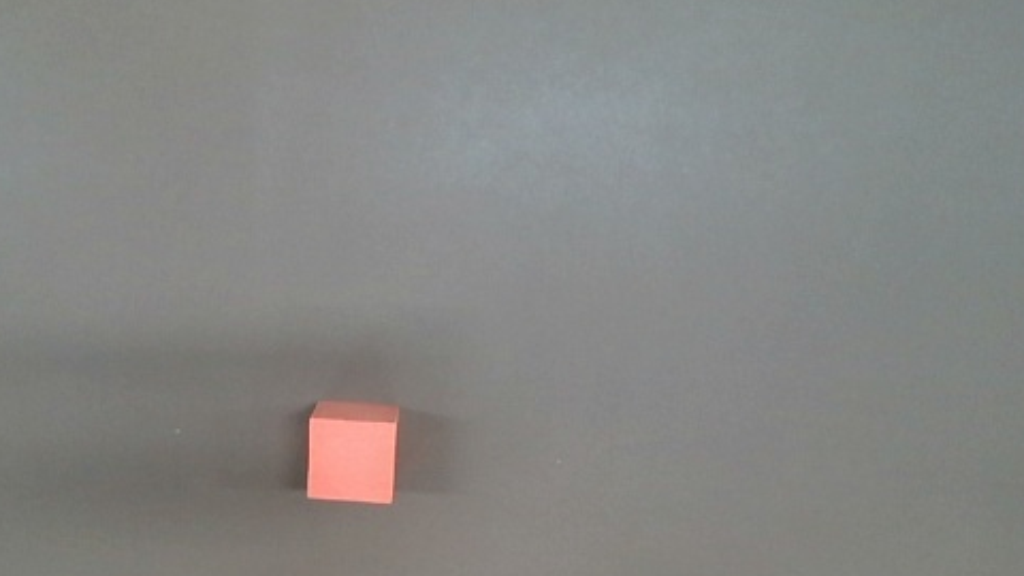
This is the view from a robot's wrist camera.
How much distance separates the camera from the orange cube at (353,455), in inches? about 23.2 inches
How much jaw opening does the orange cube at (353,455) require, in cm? about 6.8 centimeters
